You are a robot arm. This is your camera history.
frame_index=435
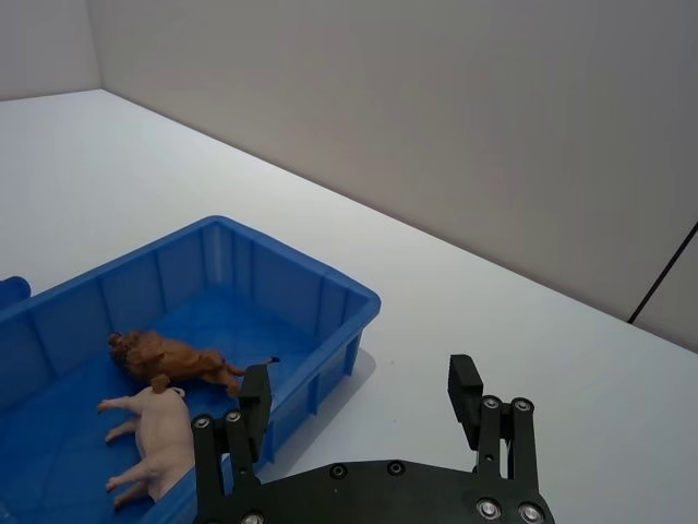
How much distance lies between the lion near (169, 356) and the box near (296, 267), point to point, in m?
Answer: around 0.12 m
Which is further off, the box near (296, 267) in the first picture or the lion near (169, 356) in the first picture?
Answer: the box
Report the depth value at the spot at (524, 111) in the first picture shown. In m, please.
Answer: around 0.43 m
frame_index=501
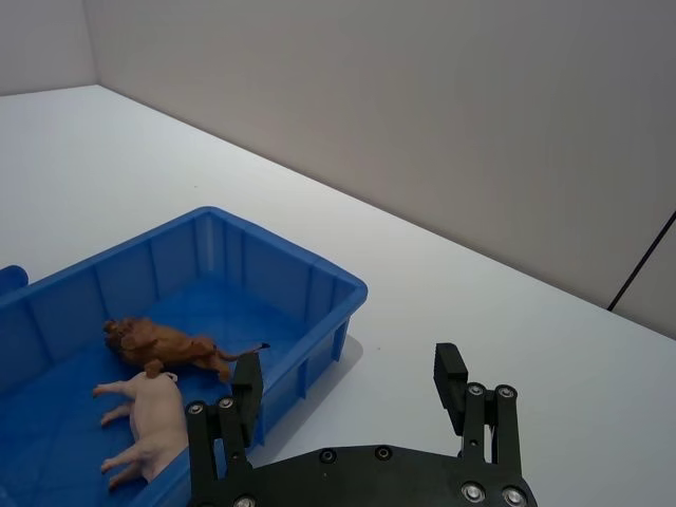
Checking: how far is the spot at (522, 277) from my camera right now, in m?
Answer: around 0.48 m
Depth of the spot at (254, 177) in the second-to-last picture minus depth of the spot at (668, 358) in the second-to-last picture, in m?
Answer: around 0.20 m
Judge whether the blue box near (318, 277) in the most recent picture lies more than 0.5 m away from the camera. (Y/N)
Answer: N
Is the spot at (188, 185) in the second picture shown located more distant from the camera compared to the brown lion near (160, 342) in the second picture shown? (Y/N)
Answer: Y
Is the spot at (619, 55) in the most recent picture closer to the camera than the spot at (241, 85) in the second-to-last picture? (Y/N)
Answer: Y
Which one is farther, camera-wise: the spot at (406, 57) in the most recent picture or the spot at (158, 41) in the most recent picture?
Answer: the spot at (158, 41) in the most recent picture
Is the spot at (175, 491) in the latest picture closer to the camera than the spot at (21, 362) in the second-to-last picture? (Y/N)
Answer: Y
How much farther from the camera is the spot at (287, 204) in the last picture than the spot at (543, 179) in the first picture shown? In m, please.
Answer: 0.10 m
